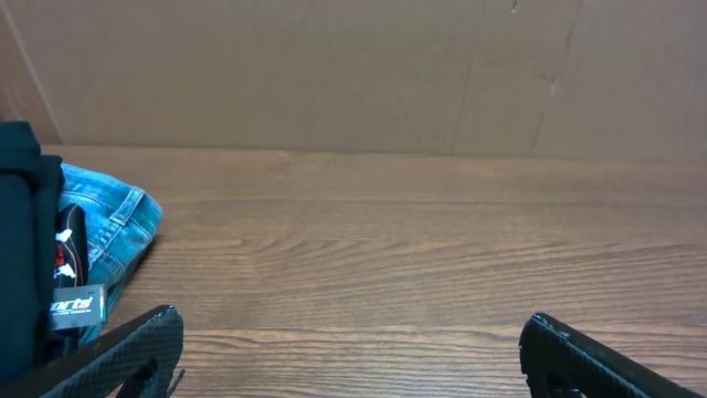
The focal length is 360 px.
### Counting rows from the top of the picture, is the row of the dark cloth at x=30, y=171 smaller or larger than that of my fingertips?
smaller

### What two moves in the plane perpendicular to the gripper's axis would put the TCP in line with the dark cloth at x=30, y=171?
22.9 centimeters to the left, then 2.0 centimeters down

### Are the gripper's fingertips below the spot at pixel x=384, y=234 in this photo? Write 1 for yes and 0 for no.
1

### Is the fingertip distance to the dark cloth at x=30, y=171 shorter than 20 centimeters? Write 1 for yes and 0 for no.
0

